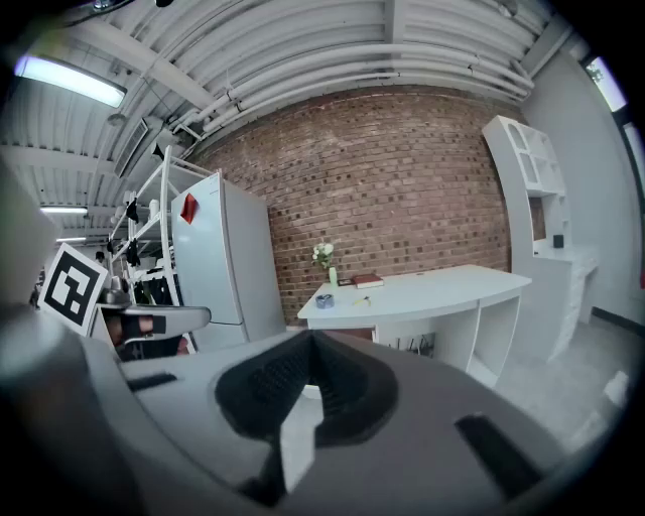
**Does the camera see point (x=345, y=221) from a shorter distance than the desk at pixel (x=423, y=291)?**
no

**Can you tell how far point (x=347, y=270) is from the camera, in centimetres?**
117.9

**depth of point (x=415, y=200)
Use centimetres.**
102.0

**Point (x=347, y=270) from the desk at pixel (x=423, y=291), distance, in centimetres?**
60.0

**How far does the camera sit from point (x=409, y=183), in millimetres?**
1019

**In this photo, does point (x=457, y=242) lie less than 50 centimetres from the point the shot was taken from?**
no

